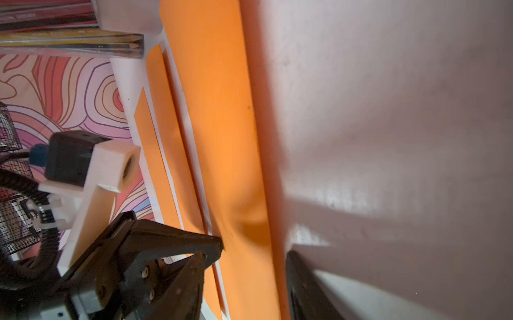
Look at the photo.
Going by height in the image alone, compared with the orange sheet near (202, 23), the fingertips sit lower.
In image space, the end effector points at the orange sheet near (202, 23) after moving up.
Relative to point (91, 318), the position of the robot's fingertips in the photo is higher.
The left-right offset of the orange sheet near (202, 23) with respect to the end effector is 2.4 cm left.
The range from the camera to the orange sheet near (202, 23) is 9.0 cm.
